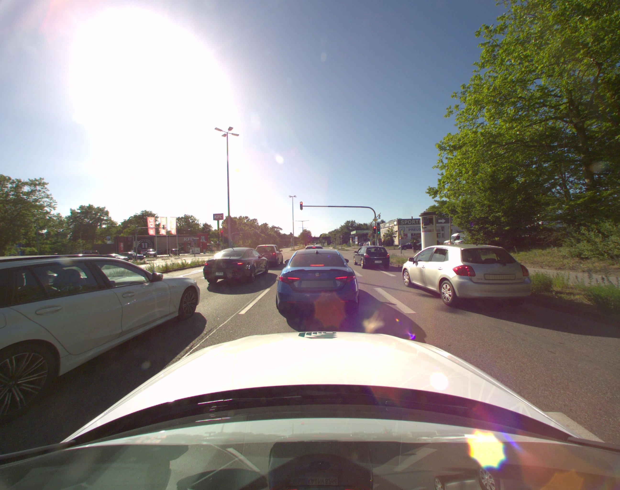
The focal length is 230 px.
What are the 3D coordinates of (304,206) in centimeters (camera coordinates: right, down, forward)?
(-108, -397, 2481)

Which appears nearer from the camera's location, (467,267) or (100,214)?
(467,267)

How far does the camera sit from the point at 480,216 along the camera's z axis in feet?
47.1

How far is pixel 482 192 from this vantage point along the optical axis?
53.4 ft

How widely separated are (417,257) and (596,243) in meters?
7.56

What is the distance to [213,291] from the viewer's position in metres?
7.96

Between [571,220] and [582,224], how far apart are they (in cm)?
39

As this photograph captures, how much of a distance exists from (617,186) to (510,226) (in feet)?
13.0

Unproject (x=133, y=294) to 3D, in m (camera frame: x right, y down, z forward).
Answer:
(-2.73, 0.76, 3.49)

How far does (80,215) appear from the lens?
73.7 metres

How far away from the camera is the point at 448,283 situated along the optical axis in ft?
18.7

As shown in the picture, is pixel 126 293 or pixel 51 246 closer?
pixel 126 293

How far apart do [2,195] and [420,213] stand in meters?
36.4

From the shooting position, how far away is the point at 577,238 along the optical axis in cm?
974

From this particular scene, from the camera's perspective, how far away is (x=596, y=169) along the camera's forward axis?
11.6 meters

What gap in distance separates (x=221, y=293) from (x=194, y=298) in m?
2.54

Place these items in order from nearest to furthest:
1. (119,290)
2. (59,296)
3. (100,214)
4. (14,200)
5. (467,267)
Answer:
1. (59,296)
2. (119,290)
3. (467,267)
4. (14,200)
5. (100,214)

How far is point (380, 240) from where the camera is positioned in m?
55.5

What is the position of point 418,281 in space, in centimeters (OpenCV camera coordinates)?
(337, 121, 749)

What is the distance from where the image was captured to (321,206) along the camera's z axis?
24.8 meters

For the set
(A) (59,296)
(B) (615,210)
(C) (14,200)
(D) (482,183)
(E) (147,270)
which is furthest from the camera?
(C) (14,200)

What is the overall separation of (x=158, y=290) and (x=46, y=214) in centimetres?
2801

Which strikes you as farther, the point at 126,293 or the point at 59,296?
the point at 126,293
